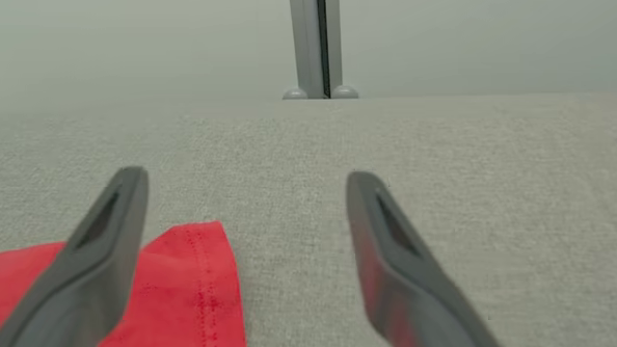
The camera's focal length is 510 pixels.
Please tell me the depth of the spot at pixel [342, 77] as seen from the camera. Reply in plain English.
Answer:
The depth of the spot at pixel [342, 77] is 739 millimeters.
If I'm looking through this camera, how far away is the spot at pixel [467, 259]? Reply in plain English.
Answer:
The spot at pixel [467, 259] has a depth from the camera of 257 millimeters.
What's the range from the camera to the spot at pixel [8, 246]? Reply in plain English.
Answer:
In camera coordinates, the spot at pixel [8, 246] has a depth of 283 millimeters.
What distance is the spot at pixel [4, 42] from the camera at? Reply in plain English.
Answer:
From where the picture was taken, the spot at pixel [4, 42] is about 755 millimeters away.
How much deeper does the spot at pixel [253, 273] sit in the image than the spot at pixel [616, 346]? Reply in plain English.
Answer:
The depth of the spot at pixel [253, 273] minus the depth of the spot at pixel [616, 346] comes out to 40 millimeters.
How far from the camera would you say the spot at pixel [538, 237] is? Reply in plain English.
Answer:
From where the picture was taken, the spot at pixel [538, 237] is about 268 millimeters away.
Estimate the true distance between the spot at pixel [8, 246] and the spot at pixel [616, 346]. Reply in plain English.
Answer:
Going straight from the spot at pixel [8, 246] to the spot at pixel [616, 346] covers 306 millimeters.
